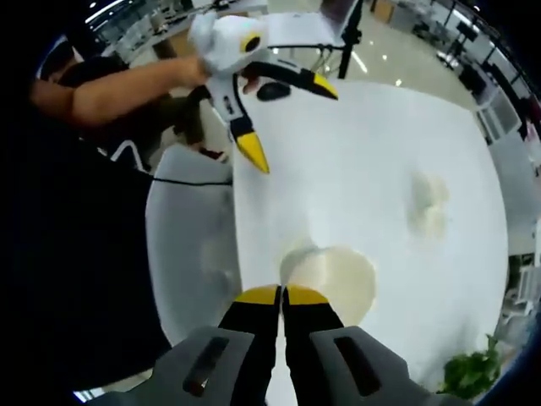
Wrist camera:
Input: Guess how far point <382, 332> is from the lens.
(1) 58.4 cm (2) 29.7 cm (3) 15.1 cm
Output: 2
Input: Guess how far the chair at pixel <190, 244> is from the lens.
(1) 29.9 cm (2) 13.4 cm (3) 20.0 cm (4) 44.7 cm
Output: 1
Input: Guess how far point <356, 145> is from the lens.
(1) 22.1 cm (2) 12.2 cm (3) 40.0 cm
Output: 3
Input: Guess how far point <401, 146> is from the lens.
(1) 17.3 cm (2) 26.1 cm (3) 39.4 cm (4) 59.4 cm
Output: 3
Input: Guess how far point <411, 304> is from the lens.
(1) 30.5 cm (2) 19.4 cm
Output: 1
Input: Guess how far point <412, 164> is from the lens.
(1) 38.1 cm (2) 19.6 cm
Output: 1
